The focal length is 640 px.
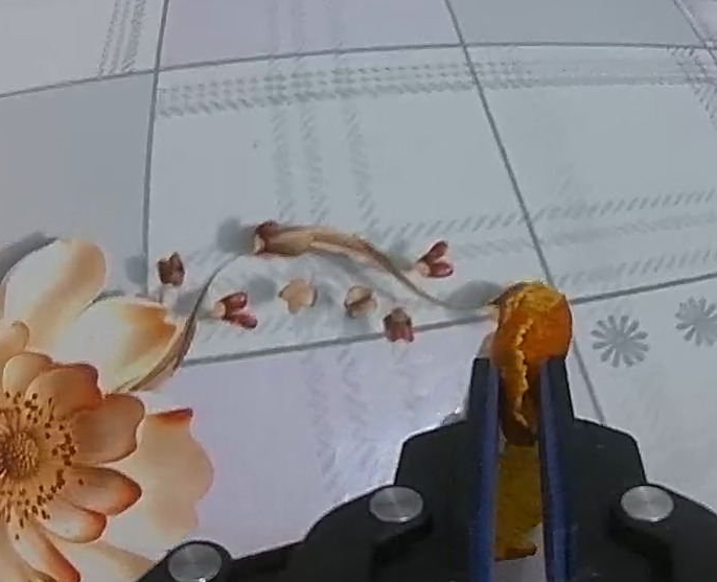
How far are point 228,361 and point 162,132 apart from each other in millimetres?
72

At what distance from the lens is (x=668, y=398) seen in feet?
0.458

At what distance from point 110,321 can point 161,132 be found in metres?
0.058

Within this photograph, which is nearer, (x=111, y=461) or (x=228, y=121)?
(x=111, y=461)

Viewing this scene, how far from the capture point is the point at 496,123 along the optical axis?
18.0 cm

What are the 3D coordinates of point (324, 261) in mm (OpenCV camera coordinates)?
(-8, -7, 156)

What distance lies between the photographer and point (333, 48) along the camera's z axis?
0.632 feet

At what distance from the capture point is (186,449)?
0.134m

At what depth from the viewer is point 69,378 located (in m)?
0.140

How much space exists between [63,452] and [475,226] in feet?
0.380

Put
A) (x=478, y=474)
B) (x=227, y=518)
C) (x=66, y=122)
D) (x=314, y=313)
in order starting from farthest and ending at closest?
(x=66, y=122), (x=314, y=313), (x=227, y=518), (x=478, y=474)

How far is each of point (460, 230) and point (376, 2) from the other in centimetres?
9.6

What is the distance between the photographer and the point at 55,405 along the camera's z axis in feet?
0.448

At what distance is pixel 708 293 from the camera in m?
0.154

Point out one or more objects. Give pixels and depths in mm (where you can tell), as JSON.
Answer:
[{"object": "curled orange peel", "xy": [531, 334]}, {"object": "floral vinyl-covered table", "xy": [299, 26], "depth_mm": 198}]

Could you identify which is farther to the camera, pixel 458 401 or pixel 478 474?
pixel 458 401

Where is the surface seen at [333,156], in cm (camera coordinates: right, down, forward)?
(-0.7, -3.6, 17.2)

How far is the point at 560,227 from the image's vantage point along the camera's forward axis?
0.534 ft
